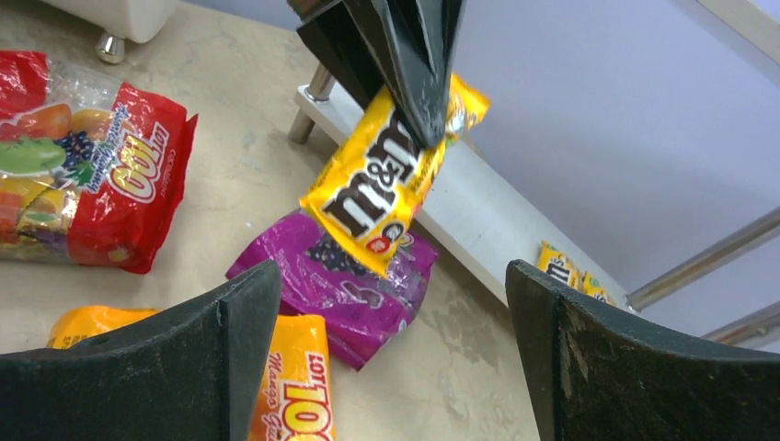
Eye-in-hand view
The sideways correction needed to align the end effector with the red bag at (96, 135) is 20cm left.
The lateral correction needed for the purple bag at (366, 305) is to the left.
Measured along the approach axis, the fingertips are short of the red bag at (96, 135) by 13cm.
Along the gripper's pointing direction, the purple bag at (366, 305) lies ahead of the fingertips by 7cm.
